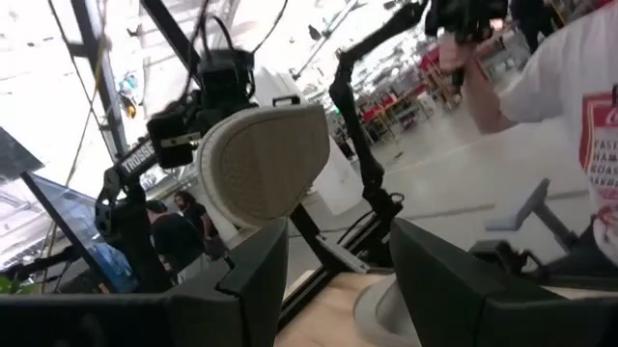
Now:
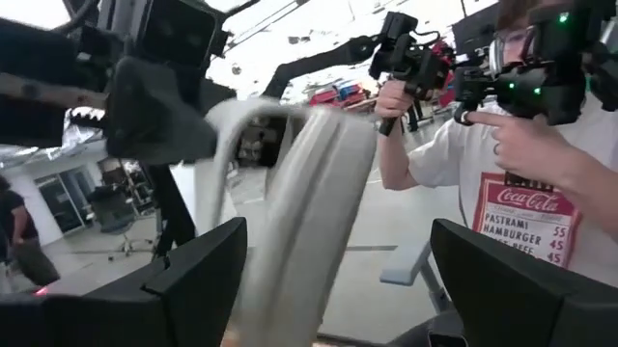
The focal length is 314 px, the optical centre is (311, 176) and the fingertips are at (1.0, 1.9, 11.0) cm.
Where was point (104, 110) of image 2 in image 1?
[200, 139]
